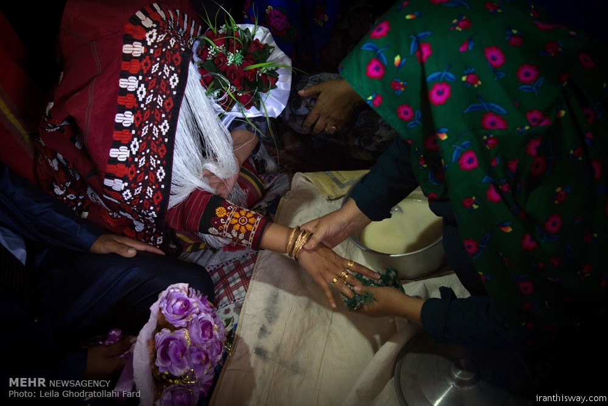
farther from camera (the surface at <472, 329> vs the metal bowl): metal bowl
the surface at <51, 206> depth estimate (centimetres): 105
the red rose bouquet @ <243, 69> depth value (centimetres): 107
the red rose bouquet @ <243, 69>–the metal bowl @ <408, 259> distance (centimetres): 50
